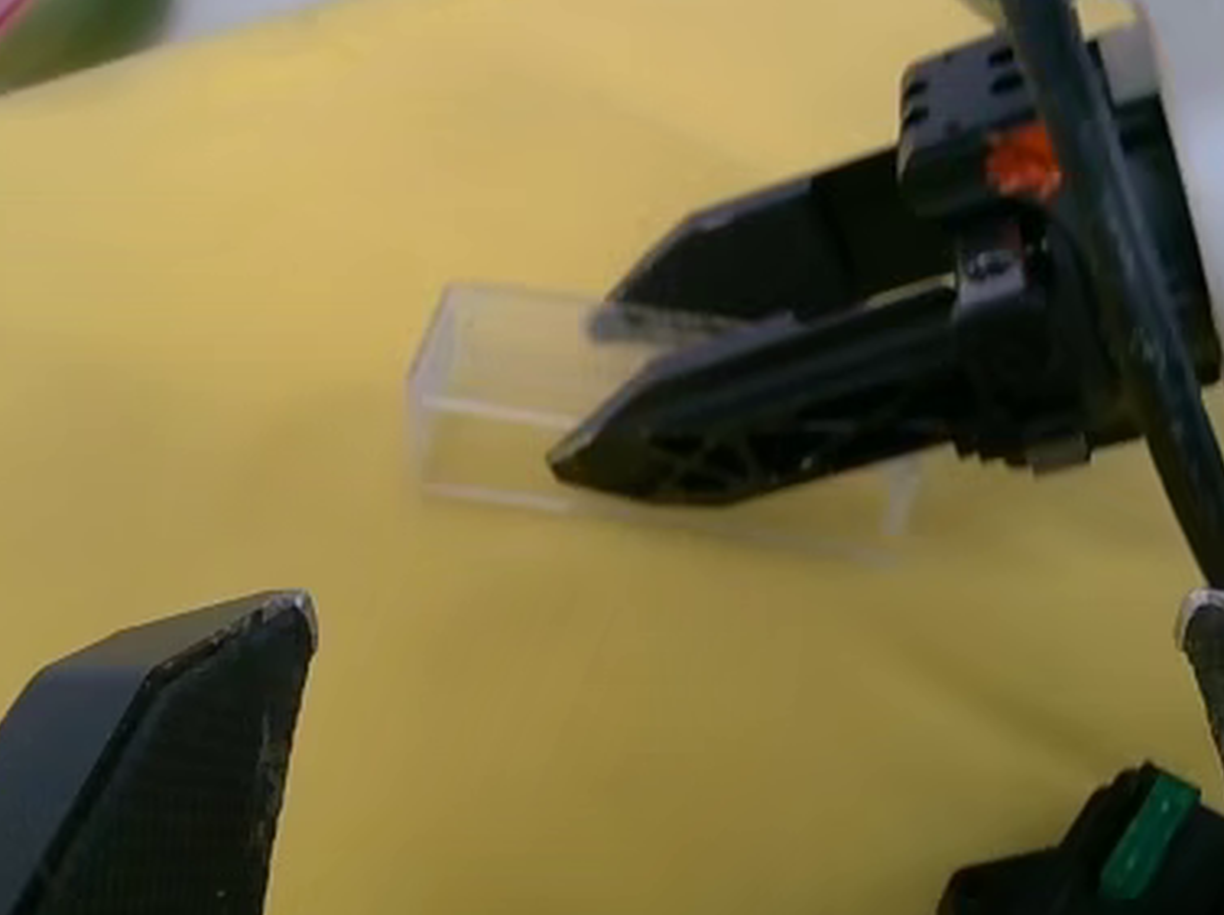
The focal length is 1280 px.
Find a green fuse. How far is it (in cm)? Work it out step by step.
Pixel: (1131, 867)
Endpoints: (1111, 900), (1180, 783)
Span in pixels = √((1180 − 1111)² + (900 − 783)²) = 136 px
True span ≈ 1.6 cm
Depth = focal length × true span / span in pixels = 1280 × 1.6 / 136 = 15.1 cm
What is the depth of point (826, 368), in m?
0.185
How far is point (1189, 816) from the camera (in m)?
0.154
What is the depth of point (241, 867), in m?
0.085
